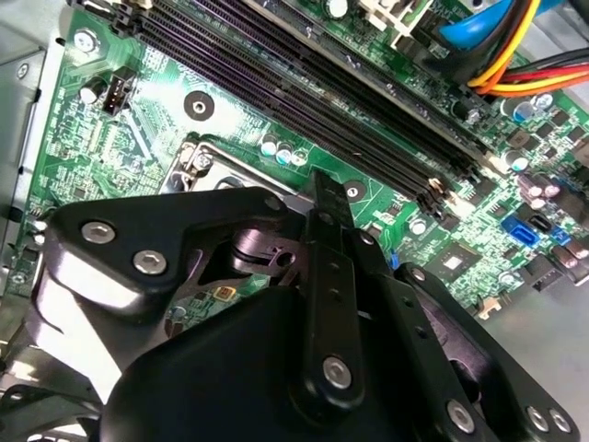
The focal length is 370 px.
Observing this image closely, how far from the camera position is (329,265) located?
9.5cm

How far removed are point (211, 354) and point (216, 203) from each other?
1.83 inches

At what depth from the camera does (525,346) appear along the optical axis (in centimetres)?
20.6

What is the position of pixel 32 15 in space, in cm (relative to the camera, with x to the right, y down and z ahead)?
(-9.4, -7.3, 13.0)

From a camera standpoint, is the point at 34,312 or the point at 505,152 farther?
the point at 505,152

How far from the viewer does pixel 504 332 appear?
0.217m

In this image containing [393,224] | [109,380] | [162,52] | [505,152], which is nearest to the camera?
[109,380]

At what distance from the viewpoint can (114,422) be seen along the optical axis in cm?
5.0

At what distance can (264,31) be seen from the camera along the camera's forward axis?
12.3cm

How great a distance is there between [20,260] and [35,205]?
0.038 metres

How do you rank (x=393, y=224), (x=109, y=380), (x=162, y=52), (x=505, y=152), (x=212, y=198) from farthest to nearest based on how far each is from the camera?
(x=393, y=224), (x=505, y=152), (x=162, y=52), (x=212, y=198), (x=109, y=380)

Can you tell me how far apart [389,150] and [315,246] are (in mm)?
70

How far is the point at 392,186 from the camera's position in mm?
161

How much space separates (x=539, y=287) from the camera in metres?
0.190

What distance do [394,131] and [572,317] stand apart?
14.2cm

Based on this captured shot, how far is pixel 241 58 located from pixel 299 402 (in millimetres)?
111

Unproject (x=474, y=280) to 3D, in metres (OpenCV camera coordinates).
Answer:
(0.100, 0.034, 0.200)

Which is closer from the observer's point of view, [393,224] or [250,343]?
[250,343]

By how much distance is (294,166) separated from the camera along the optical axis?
0.520 feet

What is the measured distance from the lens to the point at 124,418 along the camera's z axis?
5.1 centimetres

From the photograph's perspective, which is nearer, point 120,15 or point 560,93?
point 120,15

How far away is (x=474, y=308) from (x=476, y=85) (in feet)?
0.464

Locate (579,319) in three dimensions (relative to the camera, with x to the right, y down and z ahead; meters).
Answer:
(0.147, 0.052, 0.186)
